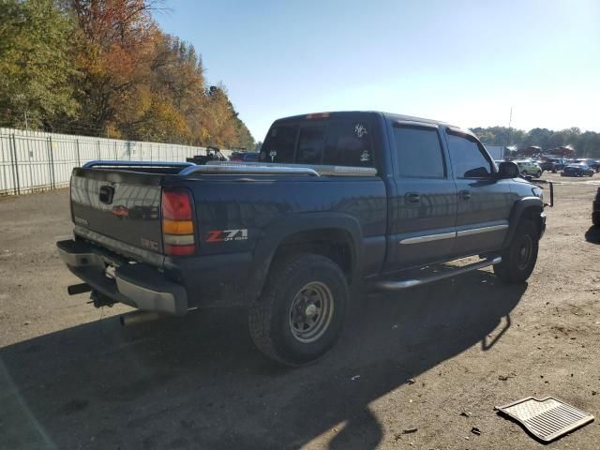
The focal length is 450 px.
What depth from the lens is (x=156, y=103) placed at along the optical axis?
136 ft

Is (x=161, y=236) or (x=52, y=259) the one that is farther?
(x=52, y=259)

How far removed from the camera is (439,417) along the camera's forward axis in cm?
305

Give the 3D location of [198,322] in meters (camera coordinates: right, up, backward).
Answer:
(-1.03, -0.99, -4.62)

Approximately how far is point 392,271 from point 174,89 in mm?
44013

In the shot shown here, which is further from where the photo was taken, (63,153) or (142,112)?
(142,112)

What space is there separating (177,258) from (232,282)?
42 centimetres

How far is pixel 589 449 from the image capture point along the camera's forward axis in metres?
2.75

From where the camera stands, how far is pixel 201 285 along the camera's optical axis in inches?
118

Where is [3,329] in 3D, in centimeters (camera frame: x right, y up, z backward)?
(-280, -99, -428)

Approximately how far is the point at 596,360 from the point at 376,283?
2012 mm

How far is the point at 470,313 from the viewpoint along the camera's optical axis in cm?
511

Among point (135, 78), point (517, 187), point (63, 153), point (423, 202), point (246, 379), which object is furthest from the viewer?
point (135, 78)

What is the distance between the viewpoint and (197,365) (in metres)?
3.72

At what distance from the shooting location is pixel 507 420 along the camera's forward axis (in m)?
3.04

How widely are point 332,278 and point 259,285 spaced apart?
71 centimetres

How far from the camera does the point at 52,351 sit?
388 centimetres

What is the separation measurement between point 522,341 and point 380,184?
2077mm

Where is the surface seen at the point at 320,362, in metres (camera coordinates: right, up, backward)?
(0.17, -1.16, -3.82)

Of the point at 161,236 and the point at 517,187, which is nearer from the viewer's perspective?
the point at 161,236

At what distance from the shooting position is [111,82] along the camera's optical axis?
1364 inches

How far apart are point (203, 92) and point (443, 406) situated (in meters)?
64.2

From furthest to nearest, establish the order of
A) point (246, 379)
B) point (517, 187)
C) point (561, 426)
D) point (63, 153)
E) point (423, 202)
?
point (63, 153)
point (517, 187)
point (423, 202)
point (246, 379)
point (561, 426)
